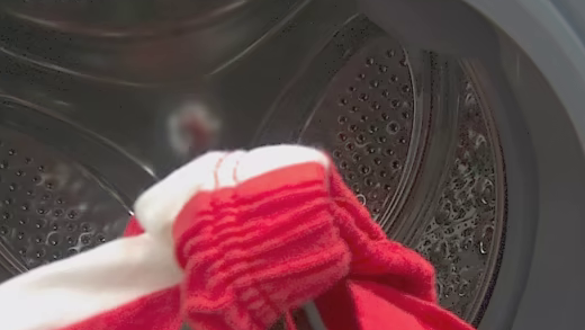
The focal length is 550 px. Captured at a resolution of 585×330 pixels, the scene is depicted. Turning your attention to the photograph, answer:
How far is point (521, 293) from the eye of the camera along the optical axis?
253mm

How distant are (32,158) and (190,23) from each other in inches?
7.81

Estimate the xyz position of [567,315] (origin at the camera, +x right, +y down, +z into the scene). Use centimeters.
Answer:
(11.0, 6.1, 22.6)

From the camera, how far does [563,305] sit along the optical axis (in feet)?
0.747

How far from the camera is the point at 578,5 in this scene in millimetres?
168

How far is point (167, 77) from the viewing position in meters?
0.469

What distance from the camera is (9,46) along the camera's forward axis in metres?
0.446

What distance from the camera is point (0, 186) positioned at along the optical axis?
499mm

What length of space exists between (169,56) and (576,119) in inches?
13.62

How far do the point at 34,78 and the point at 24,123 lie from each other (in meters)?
0.047

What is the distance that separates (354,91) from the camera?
0.524 m

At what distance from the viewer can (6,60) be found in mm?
452

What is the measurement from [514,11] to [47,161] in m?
0.448

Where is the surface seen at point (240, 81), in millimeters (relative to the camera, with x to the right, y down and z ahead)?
(-46, -73, 485)

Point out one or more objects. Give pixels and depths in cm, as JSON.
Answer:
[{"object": "steel drum", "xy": [47, 181], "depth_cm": 50.8}]
